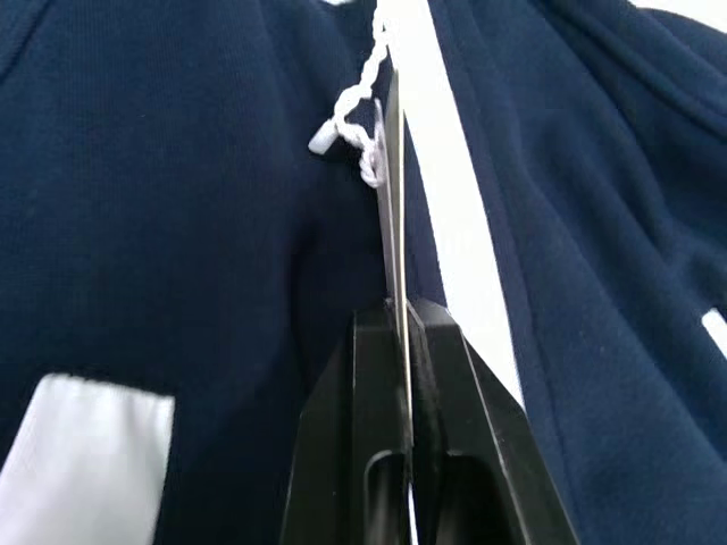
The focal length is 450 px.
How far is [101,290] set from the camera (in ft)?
0.294

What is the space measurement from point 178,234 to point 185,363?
0.091 feet

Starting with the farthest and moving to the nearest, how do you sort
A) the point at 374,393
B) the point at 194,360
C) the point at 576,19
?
the point at 576,19, the point at 194,360, the point at 374,393

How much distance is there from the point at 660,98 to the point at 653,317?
3.01 inches

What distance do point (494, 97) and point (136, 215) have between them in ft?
0.329

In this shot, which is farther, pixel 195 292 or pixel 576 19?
pixel 576 19

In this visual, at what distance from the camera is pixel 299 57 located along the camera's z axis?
0.122 meters

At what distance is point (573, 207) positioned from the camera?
129 mm

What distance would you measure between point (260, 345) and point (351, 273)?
26 mm

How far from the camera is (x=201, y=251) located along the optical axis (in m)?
0.096

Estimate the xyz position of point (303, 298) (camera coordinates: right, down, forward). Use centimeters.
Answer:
(-1.2, 0.6, 9.8)

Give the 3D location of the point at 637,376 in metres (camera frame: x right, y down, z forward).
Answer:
(0.064, 0.024, 0.101)

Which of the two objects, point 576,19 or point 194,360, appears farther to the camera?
point 576,19

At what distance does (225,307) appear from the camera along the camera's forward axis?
9.5cm

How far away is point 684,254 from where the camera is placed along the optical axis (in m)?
0.128

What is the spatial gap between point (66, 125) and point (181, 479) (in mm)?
81

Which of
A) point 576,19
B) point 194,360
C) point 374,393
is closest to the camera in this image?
point 374,393

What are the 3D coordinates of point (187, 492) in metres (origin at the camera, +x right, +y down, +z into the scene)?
(-0.031, 0.040, 0.081)

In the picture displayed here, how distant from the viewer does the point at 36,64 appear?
0.107 m

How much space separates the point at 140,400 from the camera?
83mm

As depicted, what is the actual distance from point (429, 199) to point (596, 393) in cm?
5.8

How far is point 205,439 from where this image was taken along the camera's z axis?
0.279ft
